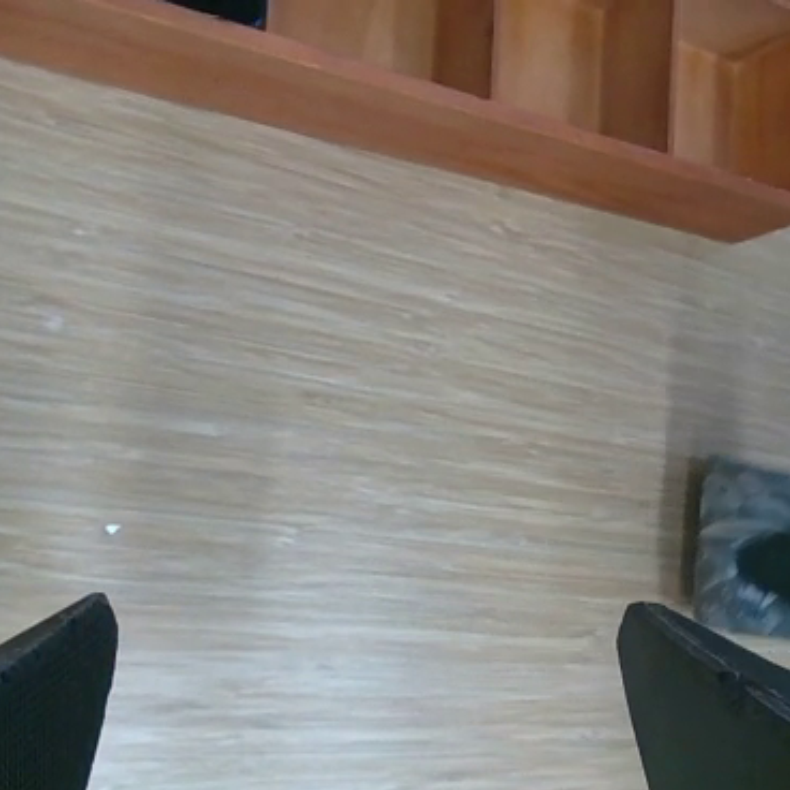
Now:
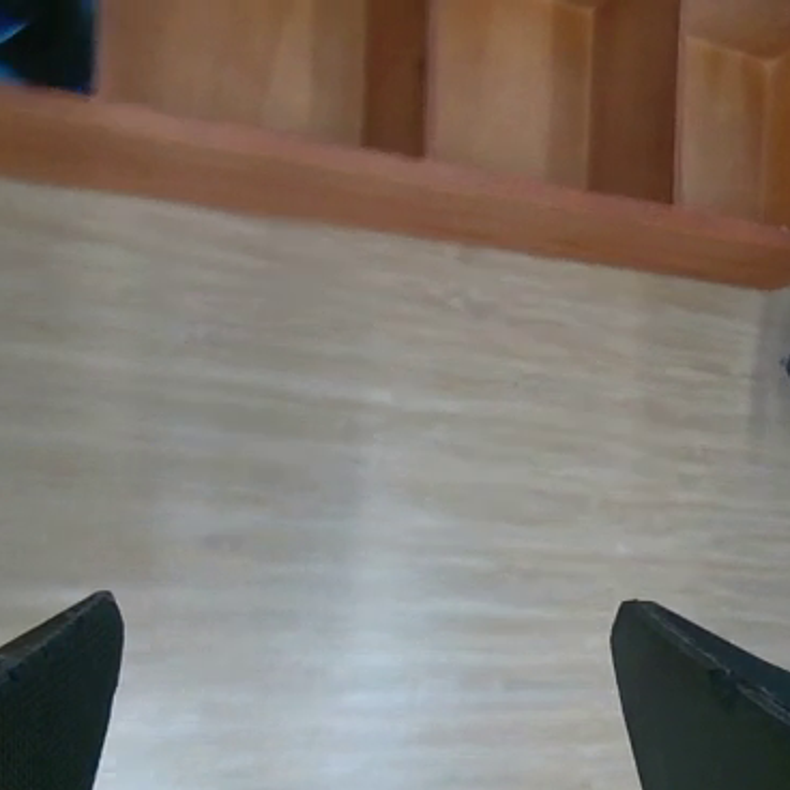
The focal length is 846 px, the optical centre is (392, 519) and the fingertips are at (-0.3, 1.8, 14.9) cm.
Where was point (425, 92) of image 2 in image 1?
[492, 49]
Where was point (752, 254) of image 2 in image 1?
[724, 200]
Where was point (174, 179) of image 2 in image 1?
[299, 105]
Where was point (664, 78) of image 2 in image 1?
[660, 57]
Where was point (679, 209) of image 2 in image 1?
[671, 156]
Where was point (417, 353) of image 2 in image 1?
[465, 265]
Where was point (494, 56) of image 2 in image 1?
[528, 41]
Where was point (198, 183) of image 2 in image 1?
[315, 110]
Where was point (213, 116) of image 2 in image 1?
[333, 53]
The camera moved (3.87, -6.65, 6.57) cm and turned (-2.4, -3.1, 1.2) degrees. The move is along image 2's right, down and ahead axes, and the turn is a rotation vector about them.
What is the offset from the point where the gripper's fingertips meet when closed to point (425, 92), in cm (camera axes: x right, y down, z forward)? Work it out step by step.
In image 1: (492, 49)
Lens distortion: small
Corrected for the turn = (492, 49) rotated by (2.4, 3.1, -1.2) degrees = (531, -5)
Disparity in x = 531 − 425 = 106 px
Pixels from centre = 531 − 392 = 139 px
Depth = (focal length × move right − pixels from centre × move ahead) ÷ disparity = (846 × 3.87 − 139 × 6.57) ÷ 106 = (3274.02 − 913.23) ÷ 106 = 2360.79 ÷ 106 = 22.3 cm
Right of the camera = (x − centre x) × depth ÷ focal length = (425 − 392) × 22.3 ÷ 846 = 0.9 cm
Down from the camera = (y − centre y) × depth ÷ focal length = (92 − 519) × 22.3 ÷ 846 = -11.3 cm
Offset = (right, down, depth) − fingertips = (0.9, -11.3, 22.3) − (-0.3, 1.8, 14.9) = (1.2, -13.1, 7.4) cm
Between the fingers? no
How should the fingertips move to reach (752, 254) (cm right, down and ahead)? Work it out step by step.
In image 1: (724, 200)
Lens distortion: small
Corrected for the turn = (724, 200) rotated by (2.4, 3.1, -1.2) degrees = (777, 143)
Disparity in y = 143 − 254 = -111 px
Pixels from centre = 143 − 519 = -376 px
Depth = (focal length × move down − pixels from centre × move ahead) ÷ disparity = (846 × (-6.65) − (-376) × 6.57) ÷ (-111) = (-5625.9 − (-2470.32)) ÷ (-111) = -3155.58 ÷ (-111) = 28.4 cm
Right of the camera = (x − centre x) × depth ÷ focal length = (752 − 392) × 28.4 ÷ 846 = 12.1 cm
Down from the camera = (y − centre y) × depth ÷ focal length = (254 − 519) × 28.4 ÷ 846 = -8.9 cm
Offset = (right, down, depth) − fingertips = (12.1, -8.9, 28.4) − (-0.3, 1.8, 14.9) = (12.4, -10.7, 13.5) cm
Between the fingers? no
